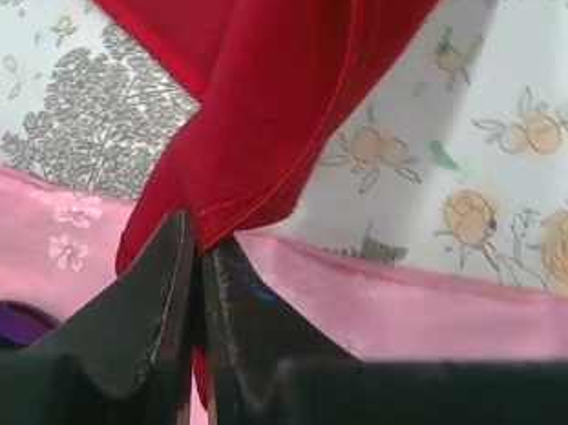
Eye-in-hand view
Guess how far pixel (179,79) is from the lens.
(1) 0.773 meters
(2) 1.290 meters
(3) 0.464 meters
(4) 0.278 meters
(4)
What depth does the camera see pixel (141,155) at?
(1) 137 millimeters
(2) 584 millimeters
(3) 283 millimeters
(3)
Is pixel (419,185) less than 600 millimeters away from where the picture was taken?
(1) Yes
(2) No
(1)
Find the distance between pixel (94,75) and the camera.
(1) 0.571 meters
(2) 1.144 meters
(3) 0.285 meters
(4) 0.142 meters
(3)
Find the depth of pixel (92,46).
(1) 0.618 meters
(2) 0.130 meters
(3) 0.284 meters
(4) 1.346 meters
(3)
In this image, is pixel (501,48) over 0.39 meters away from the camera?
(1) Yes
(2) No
(2)
